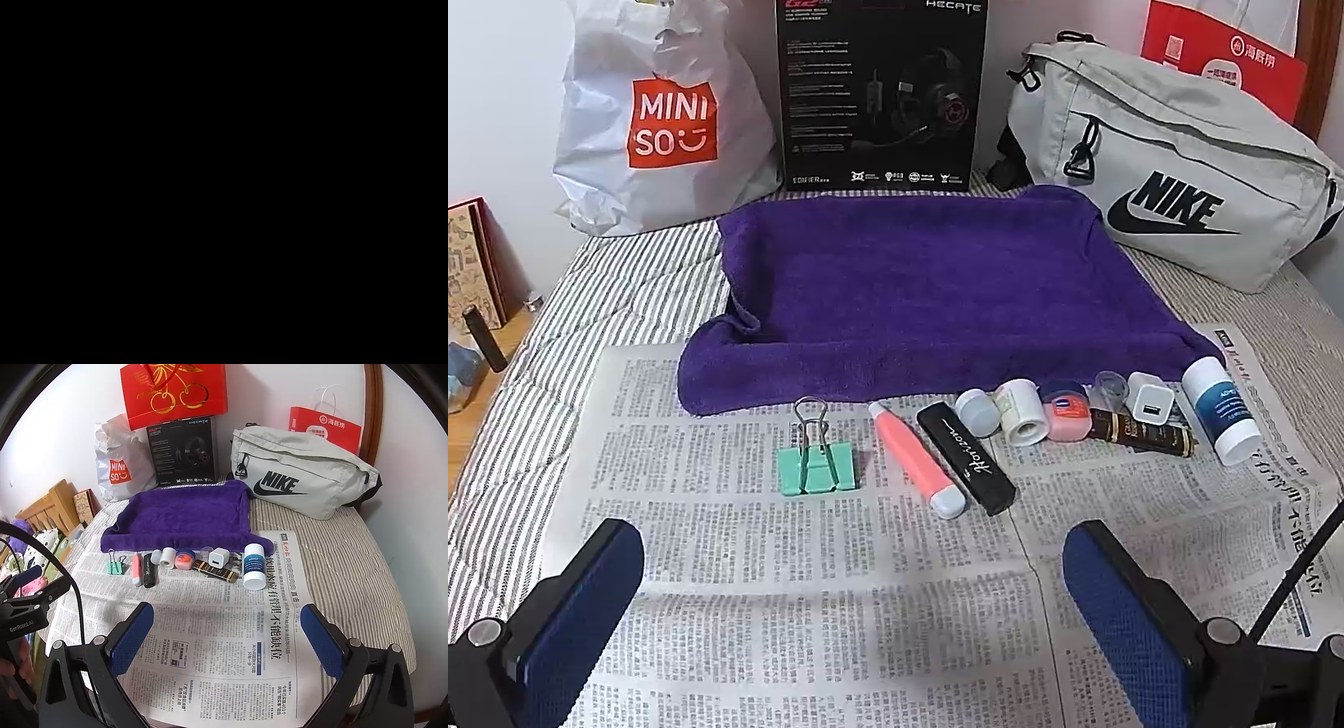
Q1. Say how far the purple towel at (928, 295) is from the surface at (1098, 405). I need it in centimetres.
A1. 15.8 cm

Q2. Say how far the surface at (880, 698) is from the surface at (1077, 131). I need it in centimetres.
A2. 50.0 cm

Q3. Say how far the surface at (833, 524) is from the surface at (642, 432). I need it in centimetres.
A3. 14.0 cm

Q4. Say how far the surface at (896, 398) is from the surface at (867, 227). I need it in centimetres.
A4. 19.9 cm

